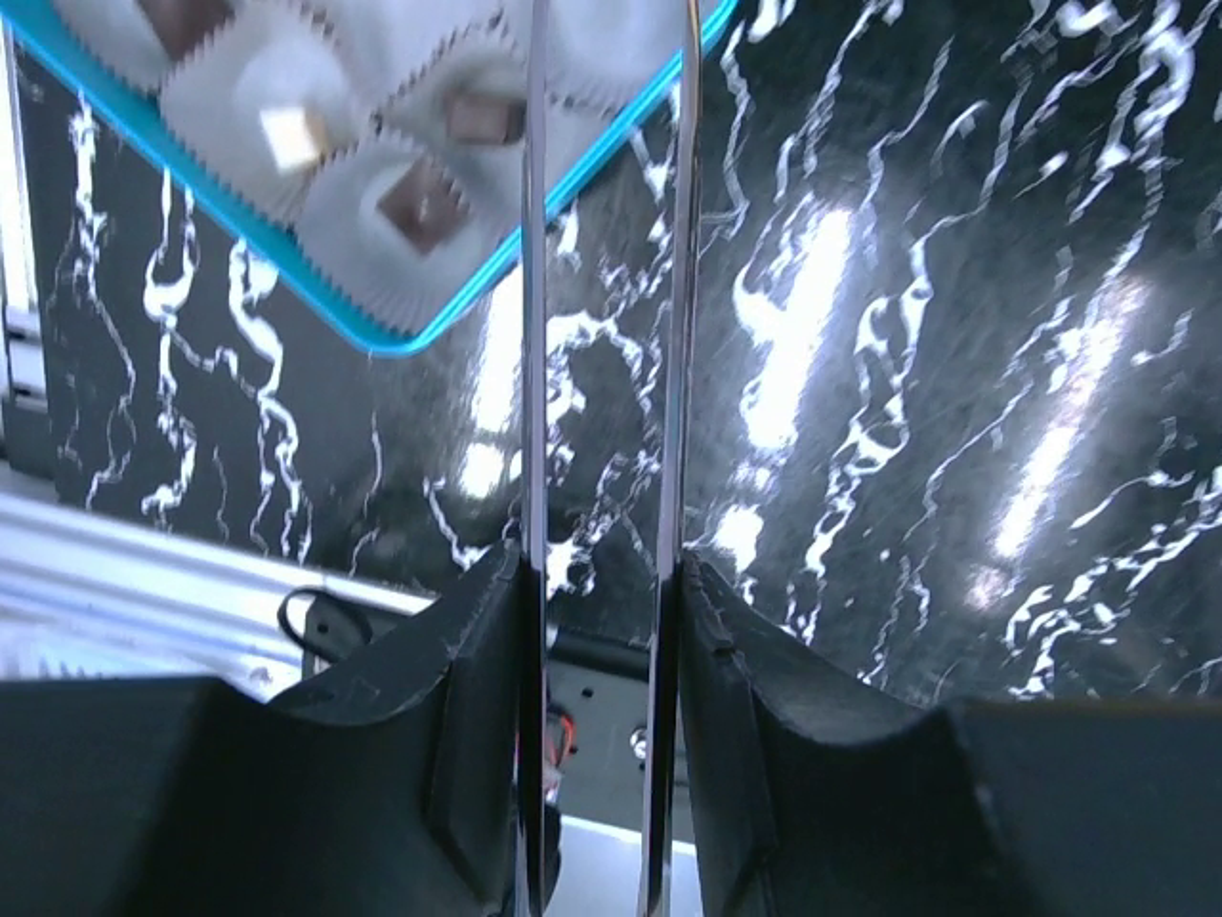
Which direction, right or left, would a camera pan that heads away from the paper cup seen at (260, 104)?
right
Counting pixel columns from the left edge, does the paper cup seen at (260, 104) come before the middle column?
yes
